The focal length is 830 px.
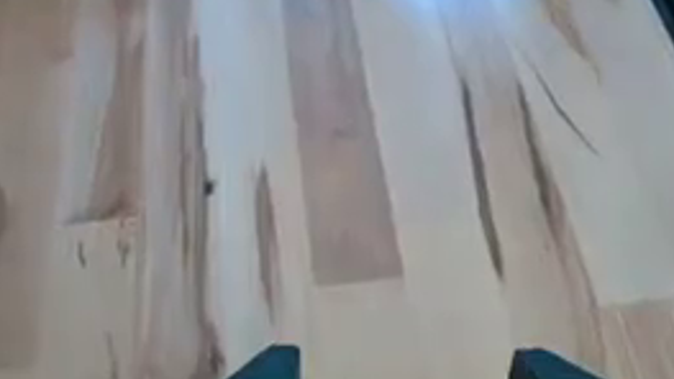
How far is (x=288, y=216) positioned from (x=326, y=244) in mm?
27

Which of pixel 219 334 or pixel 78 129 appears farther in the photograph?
pixel 78 129

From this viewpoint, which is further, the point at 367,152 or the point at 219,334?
the point at 367,152

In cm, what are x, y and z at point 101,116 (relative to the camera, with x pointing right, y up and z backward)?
(-13.5, 4.1, -47.5)

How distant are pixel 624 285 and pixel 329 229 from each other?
0.144 m

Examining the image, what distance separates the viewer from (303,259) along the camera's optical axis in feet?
1.329

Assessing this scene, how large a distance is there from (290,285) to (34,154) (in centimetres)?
17.0

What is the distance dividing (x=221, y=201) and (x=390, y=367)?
0.423ft

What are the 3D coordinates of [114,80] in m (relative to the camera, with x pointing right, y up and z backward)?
(-0.132, 0.064, -0.494)

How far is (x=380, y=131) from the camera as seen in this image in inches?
18.06

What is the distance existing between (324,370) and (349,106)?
0.546 feet

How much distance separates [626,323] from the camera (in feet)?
1.235

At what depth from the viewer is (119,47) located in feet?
1.682

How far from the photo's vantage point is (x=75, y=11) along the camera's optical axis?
0.536 meters

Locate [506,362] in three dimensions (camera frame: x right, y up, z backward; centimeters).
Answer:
(7.5, -7.7, -36.6)

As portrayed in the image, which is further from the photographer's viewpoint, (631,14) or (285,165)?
(631,14)

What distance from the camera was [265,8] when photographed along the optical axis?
0.531m

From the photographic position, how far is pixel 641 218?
41.4 centimetres

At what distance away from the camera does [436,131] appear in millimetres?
457

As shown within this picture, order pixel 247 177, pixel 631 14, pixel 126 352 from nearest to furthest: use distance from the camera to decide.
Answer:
1. pixel 126 352
2. pixel 247 177
3. pixel 631 14

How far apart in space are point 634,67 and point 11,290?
36.0 centimetres

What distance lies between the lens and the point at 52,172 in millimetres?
449

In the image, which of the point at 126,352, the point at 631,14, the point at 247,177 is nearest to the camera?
the point at 126,352
